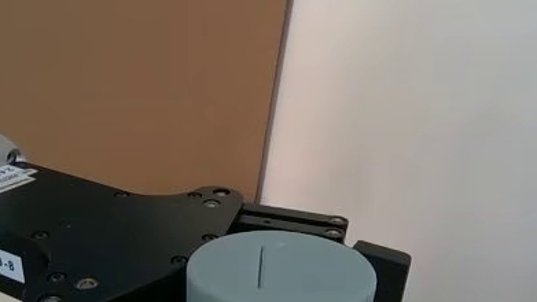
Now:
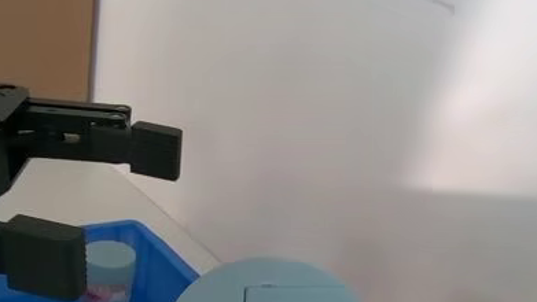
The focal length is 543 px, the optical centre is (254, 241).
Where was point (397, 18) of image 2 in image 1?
out of view
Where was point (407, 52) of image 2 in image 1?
out of view
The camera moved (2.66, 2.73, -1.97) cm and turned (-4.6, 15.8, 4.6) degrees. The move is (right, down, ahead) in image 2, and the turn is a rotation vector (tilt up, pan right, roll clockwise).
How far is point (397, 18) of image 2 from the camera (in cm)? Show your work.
Match in image 1: out of view, so can't triangulate
Estimated depth: about 45.7 cm
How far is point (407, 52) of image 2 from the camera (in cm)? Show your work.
Match in image 1: out of view, so can't triangulate
Estimated depth: about 45.5 cm
